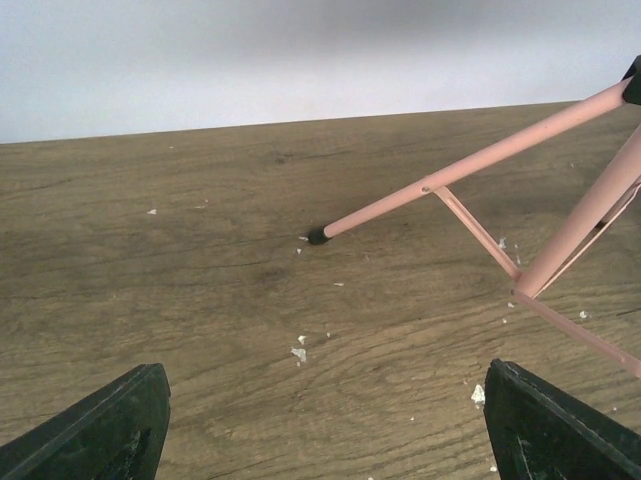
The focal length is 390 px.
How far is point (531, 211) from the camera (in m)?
0.509
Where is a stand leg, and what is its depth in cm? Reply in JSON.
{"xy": [471, 165], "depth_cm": 29.3}
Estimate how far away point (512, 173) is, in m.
0.559
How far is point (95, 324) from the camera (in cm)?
36.6
